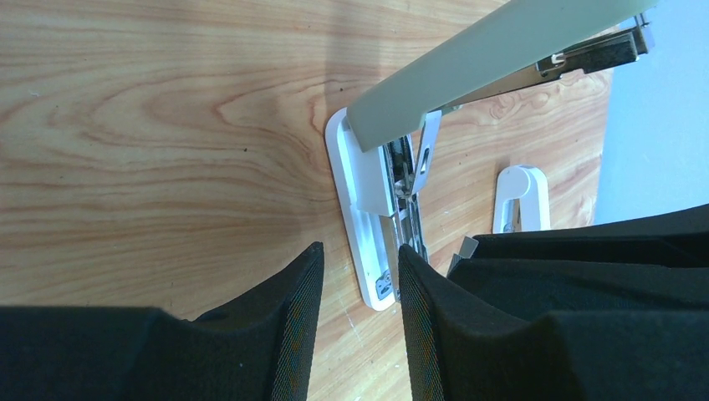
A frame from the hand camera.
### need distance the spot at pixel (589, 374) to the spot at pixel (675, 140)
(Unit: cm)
71.1

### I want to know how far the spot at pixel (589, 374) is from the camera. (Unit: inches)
1.2

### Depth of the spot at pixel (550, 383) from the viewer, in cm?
3.5

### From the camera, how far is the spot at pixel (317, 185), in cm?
15.7

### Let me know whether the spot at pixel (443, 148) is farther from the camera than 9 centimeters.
yes

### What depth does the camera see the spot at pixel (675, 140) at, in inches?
21.8

